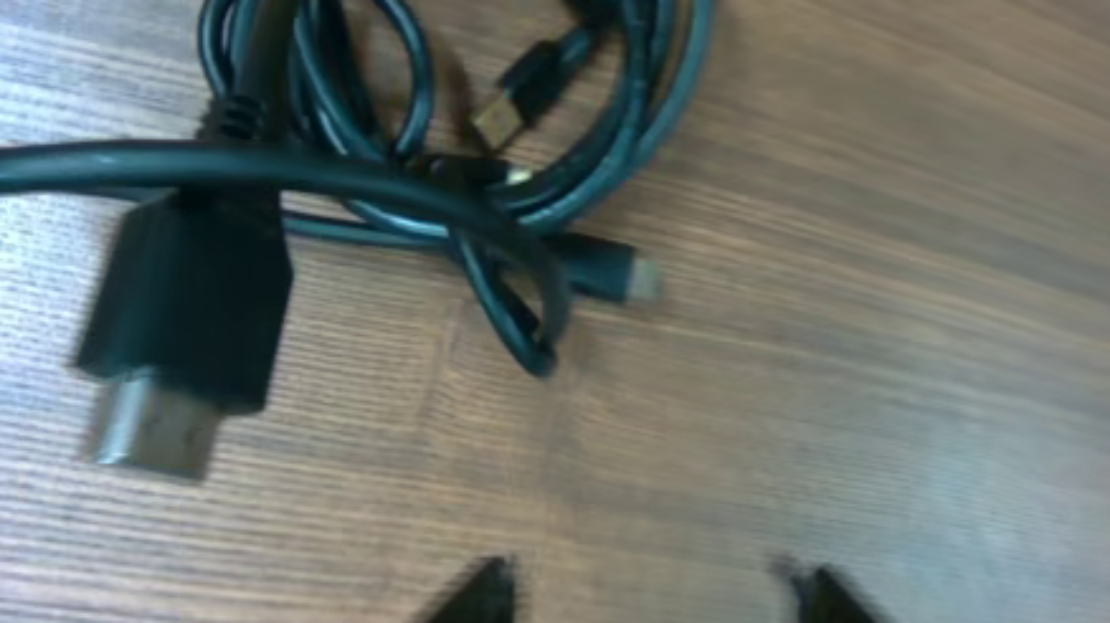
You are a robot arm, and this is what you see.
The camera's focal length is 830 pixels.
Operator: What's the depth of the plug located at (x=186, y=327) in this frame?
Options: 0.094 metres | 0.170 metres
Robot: 0.094 metres
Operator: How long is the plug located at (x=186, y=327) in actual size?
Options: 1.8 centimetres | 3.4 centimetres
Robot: 3.4 centimetres
